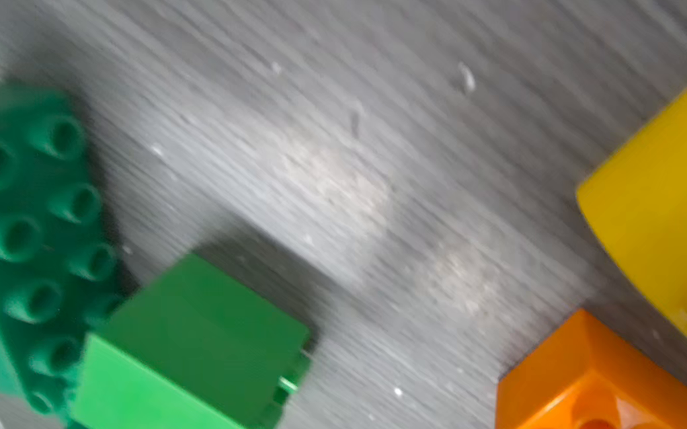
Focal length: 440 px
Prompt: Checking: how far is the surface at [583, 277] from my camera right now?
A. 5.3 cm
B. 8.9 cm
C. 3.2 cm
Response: B

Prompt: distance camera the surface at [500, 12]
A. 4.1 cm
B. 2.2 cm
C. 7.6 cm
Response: C

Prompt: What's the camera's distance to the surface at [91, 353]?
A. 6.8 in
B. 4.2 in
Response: B

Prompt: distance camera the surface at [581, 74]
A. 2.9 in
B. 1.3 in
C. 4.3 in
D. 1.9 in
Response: A

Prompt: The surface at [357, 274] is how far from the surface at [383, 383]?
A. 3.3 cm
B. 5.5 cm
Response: A

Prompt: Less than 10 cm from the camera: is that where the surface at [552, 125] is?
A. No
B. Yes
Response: B

